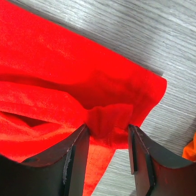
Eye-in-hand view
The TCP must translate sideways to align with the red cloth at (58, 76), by 1.6in left.
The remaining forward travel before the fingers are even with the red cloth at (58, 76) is 1.2in.
